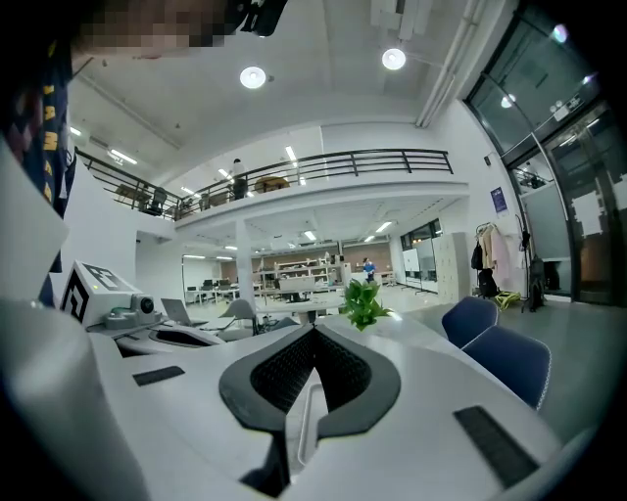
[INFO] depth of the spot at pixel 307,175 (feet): 10.7
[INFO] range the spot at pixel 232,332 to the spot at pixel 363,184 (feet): 10.8
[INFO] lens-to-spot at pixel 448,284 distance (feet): 10.0
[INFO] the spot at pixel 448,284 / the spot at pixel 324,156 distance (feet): 14.7
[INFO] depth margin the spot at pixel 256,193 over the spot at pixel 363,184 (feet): 2.9
